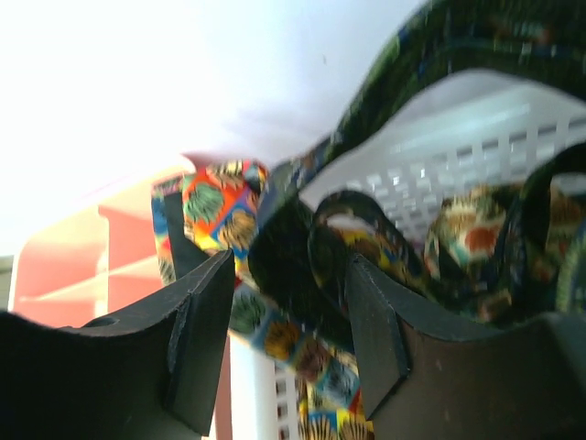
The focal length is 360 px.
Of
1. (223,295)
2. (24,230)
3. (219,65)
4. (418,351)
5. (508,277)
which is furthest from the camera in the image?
(24,230)

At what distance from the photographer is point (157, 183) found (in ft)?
0.555

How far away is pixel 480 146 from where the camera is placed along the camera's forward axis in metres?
0.150

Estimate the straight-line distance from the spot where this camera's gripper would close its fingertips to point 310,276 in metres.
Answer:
0.020

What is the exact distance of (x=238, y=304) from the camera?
16.3cm

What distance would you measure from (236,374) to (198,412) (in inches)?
2.69

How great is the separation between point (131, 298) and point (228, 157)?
0.482 ft

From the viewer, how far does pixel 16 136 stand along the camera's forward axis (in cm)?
22.4

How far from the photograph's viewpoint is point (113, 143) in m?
0.237

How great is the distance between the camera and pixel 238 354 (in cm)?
16.4

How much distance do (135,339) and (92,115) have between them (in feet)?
0.619

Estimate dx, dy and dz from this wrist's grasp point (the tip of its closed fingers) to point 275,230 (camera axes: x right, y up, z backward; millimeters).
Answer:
(-6, 13, -10)

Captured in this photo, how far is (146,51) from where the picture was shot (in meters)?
0.160

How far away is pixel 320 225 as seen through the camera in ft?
0.567

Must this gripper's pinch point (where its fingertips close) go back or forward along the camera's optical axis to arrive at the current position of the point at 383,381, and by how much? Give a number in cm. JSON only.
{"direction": "back", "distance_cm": 6.3}

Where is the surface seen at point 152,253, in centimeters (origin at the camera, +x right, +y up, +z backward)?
(-12.9, -3.1, -32.5)

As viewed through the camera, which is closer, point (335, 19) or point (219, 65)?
point (335, 19)

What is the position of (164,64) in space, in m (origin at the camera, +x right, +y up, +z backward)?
(-0.062, 0.073, -0.169)

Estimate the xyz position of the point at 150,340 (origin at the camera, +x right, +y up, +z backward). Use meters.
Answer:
(-0.026, -0.022, -0.065)

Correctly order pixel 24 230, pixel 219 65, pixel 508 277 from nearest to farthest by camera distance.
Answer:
pixel 508 277 < pixel 219 65 < pixel 24 230

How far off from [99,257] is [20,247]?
68mm

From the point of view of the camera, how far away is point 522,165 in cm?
15.8

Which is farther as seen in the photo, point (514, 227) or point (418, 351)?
point (514, 227)

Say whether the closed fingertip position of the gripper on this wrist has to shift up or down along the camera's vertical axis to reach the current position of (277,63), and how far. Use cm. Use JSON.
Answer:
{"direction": "up", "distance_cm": 9.2}

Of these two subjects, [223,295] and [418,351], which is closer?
[418,351]

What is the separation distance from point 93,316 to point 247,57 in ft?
1.073

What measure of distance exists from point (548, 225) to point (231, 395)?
164 mm
